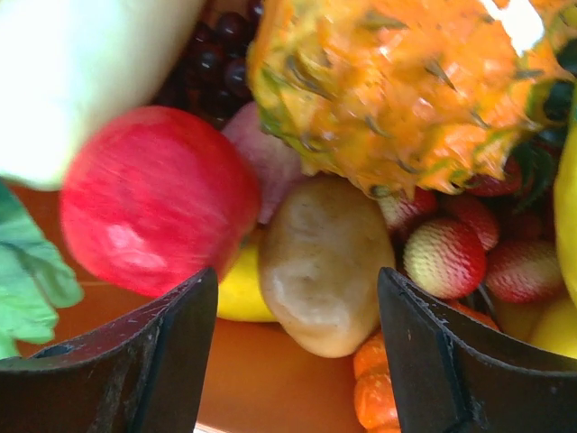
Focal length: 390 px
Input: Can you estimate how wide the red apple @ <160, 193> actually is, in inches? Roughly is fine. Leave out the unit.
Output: 3
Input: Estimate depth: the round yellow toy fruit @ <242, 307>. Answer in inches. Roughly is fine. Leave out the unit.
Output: 8
